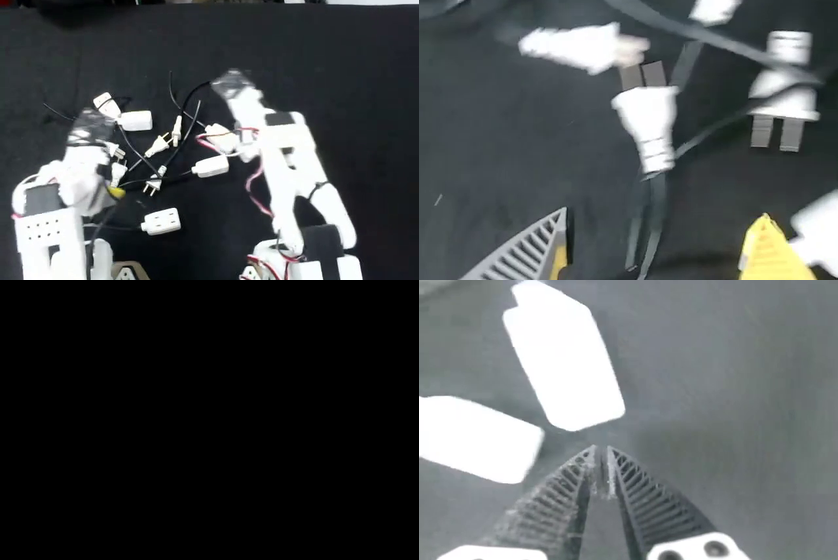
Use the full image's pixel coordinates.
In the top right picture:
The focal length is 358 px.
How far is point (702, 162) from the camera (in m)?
0.180
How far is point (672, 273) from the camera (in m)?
0.190
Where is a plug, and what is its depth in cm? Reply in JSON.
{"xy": [648, 116], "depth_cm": 16.9}
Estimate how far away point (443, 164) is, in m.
0.213
